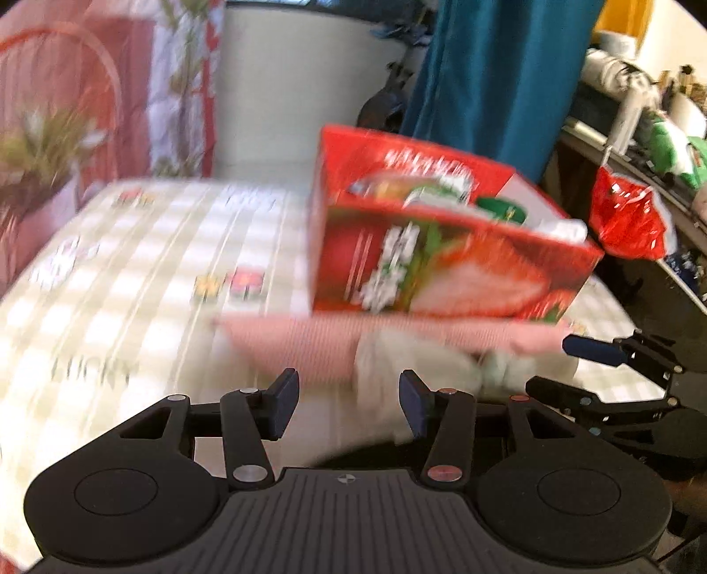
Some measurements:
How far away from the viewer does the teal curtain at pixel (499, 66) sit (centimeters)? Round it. Close to 40cm.
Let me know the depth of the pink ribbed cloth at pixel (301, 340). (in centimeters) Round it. Depth: 27cm.
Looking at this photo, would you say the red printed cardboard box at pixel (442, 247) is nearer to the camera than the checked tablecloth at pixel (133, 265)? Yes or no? Yes
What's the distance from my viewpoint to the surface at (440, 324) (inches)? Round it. That's 12in.
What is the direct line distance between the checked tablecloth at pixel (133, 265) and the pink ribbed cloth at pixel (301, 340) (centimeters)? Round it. Estimated: 22cm.
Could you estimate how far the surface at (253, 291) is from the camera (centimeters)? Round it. 32cm from the camera.
